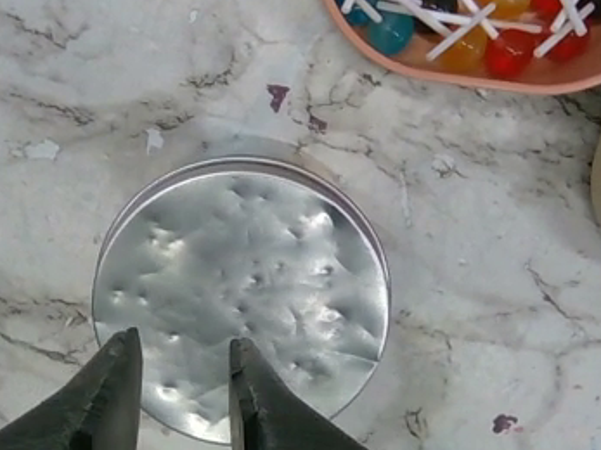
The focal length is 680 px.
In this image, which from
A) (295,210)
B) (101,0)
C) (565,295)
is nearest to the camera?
(295,210)

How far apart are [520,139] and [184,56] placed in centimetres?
11.8

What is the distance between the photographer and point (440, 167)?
0.808ft

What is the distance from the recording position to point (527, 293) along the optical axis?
0.848 ft

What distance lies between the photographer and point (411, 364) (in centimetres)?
26.5

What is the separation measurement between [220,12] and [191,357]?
4.60 inches

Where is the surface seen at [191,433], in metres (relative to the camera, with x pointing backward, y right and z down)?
(-0.197, -0.032, 0.062)

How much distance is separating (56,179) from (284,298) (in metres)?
0.11

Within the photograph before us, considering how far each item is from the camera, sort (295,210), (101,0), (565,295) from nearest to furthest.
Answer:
1. (295,210)
2. (101,0)
3. (565,295)

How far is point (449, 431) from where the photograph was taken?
0.27 m

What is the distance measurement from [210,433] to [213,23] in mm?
135

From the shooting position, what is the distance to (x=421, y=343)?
0.26m

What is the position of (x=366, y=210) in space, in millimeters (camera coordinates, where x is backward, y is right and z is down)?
(-250, 23, -5)

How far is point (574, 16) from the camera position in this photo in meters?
0.20

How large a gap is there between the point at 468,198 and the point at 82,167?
0.456 feet

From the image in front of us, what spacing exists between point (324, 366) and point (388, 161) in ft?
0.28

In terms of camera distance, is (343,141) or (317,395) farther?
(343,141)

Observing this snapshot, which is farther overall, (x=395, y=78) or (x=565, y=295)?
(x=565, y=295)

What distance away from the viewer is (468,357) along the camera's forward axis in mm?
264

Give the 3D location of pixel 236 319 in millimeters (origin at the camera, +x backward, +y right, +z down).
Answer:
(-188, -18, 26)

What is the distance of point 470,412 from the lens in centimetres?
27.0

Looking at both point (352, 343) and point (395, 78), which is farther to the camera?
point (395, 78)

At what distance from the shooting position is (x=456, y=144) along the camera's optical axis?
0.802ft
